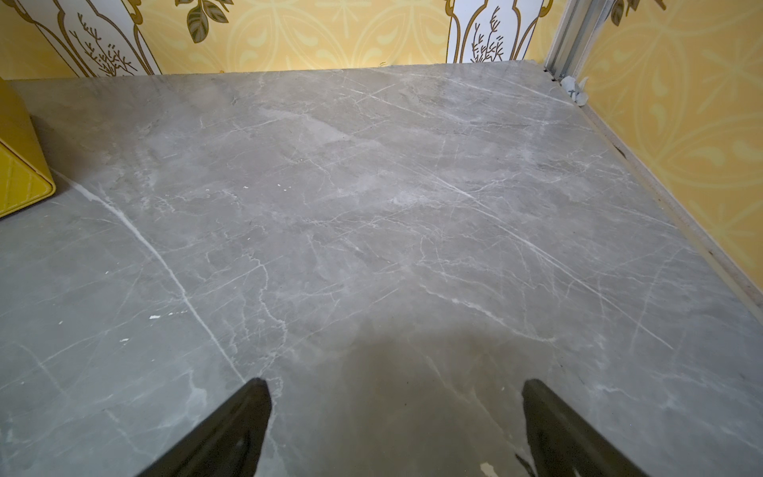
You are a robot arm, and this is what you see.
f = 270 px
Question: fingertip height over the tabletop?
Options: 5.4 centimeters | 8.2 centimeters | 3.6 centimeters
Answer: 5.4 centimeters

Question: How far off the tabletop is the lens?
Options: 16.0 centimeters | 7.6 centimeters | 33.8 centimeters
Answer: 16.0 centimeters

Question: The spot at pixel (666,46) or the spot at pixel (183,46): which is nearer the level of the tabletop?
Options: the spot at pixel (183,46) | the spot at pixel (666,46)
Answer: the spot at pixel (183,46)

